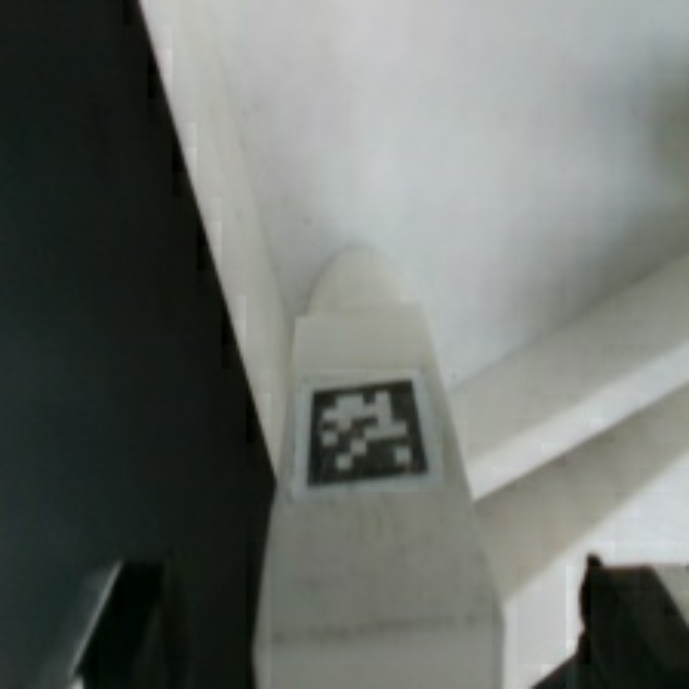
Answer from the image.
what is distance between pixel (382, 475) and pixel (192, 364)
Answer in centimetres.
About 9.1 cm apart.

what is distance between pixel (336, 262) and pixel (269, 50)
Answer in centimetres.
About 3.6 cm apart.

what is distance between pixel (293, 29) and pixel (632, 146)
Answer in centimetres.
About 9.4 cm apart.

